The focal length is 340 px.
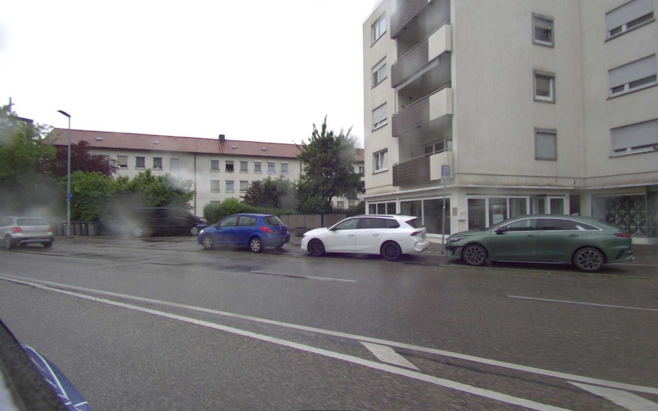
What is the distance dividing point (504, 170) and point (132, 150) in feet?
133

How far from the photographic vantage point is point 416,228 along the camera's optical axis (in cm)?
1079

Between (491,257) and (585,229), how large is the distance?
2.27 m

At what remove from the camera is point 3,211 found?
27.1 metres

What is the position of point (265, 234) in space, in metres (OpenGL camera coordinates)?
(-2.31, -1.15, -13.43)

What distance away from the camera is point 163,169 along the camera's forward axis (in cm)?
4262

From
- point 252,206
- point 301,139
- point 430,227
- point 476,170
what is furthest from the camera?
point 301,139

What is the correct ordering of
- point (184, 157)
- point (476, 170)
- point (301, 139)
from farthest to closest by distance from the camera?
1. point (184, 157)
2. point (301, 139)
3. point (476, 170)

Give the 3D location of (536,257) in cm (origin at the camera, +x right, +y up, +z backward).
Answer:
(566, -136, -910)

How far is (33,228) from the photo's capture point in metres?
14.9

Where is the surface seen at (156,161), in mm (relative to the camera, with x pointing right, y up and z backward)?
(-20894, 5209, -42614)

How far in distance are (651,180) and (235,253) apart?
1819cm

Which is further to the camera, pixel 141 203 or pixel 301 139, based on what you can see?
pixel 301 139

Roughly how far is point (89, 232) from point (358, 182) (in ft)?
69.6

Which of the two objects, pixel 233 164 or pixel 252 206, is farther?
pixel 233 164

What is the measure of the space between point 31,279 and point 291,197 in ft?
69.5

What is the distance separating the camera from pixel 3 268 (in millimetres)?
9552

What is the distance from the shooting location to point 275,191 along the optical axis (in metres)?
28.6

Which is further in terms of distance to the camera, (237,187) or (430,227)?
(237,187)

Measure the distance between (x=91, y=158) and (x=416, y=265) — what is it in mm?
34413

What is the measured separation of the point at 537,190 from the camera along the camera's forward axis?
16.3 metres

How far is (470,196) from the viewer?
14981 mm

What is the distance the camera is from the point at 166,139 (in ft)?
153
